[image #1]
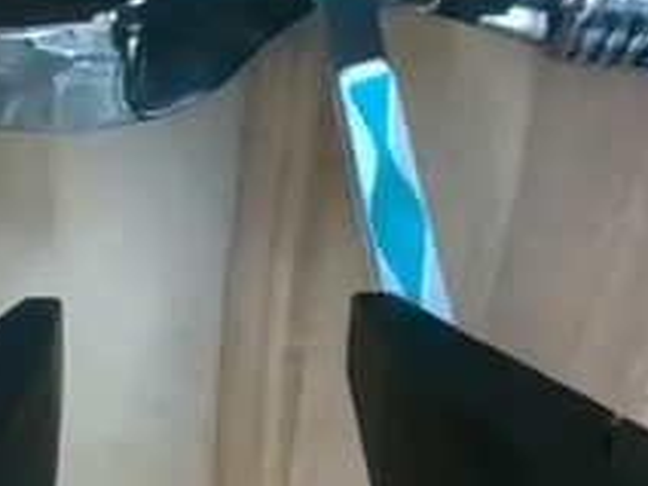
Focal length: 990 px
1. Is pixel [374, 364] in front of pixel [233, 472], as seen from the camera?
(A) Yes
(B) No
(A) Yes
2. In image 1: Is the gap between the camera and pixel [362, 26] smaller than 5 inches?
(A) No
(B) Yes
(B) Yes
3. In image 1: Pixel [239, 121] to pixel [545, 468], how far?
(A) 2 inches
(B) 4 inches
(A) 2 inches
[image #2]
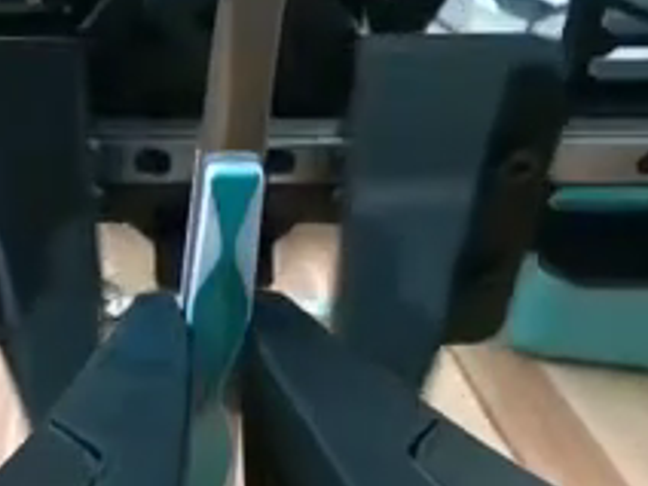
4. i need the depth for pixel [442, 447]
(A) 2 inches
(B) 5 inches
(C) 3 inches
(C) 3 inches
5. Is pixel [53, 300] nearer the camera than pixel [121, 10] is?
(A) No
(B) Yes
(B) Yes
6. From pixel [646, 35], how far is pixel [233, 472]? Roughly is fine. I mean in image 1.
3 inches
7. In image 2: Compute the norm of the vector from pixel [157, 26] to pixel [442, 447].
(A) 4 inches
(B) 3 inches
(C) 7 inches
(A) 4 inches
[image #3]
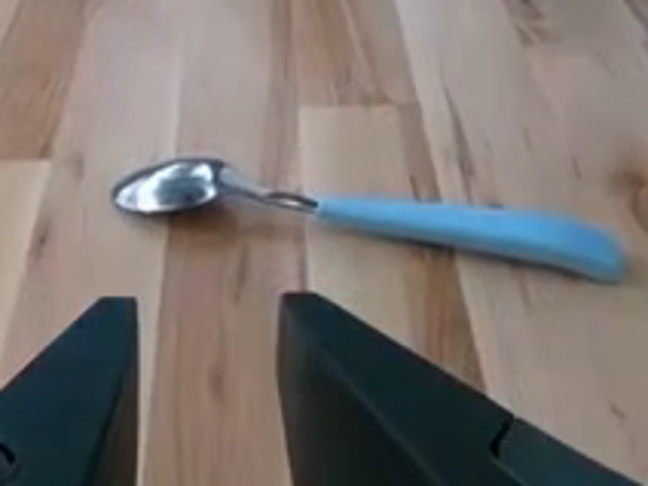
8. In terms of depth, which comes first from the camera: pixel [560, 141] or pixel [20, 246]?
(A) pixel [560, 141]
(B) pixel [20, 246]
(B) pixel [20, 246]
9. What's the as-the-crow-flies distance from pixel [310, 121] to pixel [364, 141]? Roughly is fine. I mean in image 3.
1 inch
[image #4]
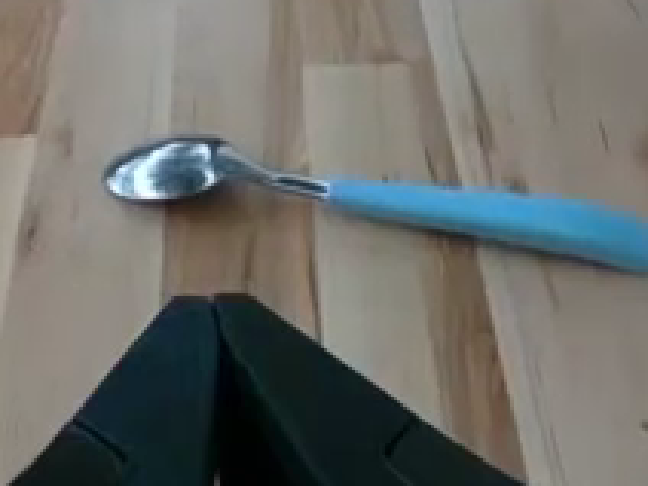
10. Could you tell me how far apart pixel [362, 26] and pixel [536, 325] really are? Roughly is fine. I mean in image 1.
2 inches
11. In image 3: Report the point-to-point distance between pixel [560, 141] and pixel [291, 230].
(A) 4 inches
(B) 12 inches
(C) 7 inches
(A) 4 inches
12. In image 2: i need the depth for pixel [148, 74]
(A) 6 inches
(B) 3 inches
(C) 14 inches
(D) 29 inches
(A) 6 inches
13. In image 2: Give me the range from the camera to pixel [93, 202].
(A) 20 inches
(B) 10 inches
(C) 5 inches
(C) 5 inches
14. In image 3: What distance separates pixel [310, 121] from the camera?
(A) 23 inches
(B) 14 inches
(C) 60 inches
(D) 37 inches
(B) 14 inches
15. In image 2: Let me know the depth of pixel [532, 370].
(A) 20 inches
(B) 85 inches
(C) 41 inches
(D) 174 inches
(A) 20 inches
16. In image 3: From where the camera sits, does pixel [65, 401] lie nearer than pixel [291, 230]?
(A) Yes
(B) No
(A) Yes
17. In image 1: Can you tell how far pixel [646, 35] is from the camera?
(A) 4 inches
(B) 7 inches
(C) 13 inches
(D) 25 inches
(A) 4 inches
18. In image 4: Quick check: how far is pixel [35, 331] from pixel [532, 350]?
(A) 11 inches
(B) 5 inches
(B) 5 inches
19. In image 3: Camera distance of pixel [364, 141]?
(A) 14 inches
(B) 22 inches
(A) 14 inches
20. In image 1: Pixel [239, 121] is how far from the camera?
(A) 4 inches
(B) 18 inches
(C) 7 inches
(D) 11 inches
(A) 4 inches
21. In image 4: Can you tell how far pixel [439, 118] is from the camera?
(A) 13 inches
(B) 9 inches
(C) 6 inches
(A) 13 inches
